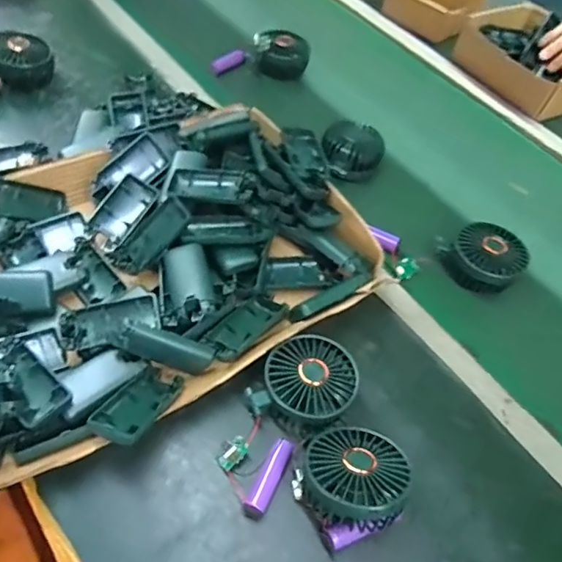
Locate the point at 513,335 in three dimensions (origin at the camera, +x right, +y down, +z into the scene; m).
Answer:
(0.262, 0.065, 0.578)

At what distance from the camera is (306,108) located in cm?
92.9

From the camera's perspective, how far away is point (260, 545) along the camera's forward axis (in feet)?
1.301

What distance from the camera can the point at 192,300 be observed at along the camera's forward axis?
49.0cm

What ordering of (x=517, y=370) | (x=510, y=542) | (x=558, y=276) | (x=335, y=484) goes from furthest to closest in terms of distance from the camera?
1. (x=558, y=276)
2. (x=517, y=370)
3. (x=510, y=542)
4. (x=335, y=484)

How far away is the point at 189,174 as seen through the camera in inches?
22.68

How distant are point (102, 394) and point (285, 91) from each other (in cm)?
65.8

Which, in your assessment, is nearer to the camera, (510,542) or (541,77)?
(510,542)

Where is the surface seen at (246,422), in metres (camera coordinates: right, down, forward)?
(-0.033, 0.136, 0.463)

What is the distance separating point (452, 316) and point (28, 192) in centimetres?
51.2

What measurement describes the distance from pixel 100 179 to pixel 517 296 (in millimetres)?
496

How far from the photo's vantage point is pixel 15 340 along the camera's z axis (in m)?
0.446

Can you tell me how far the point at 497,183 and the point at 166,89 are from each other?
547 mm

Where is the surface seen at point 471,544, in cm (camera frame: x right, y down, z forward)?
(16.5, 23.1, 42.3)

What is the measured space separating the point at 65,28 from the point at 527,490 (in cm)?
94.6

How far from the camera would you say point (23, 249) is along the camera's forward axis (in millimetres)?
538

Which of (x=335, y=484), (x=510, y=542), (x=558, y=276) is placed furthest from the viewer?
(x=558, y=276)

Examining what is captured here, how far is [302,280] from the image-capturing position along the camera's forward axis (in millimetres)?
580

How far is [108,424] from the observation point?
1.286ft

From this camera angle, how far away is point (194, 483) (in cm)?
42.4

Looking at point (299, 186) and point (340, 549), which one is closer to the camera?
point (340, 549)

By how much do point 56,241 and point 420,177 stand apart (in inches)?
26.02

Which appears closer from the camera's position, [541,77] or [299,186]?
[299,186]
